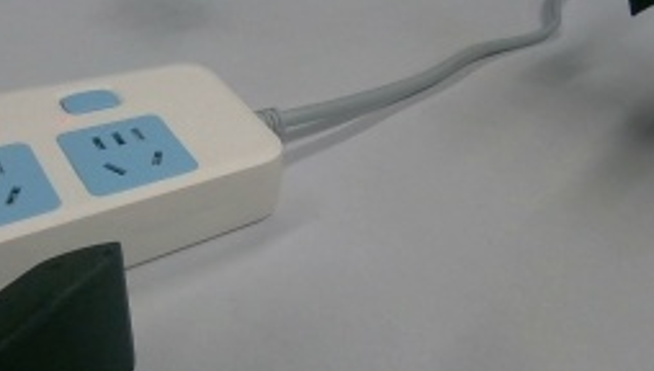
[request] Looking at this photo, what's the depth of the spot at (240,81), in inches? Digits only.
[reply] 11.1
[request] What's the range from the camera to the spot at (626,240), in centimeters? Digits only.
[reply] 23.3
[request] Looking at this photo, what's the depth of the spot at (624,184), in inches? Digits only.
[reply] 10.5
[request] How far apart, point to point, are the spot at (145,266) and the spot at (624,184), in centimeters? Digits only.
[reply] 22.4
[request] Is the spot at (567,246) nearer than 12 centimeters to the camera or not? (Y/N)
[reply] N
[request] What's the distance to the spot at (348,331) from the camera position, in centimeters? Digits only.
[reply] 17.4
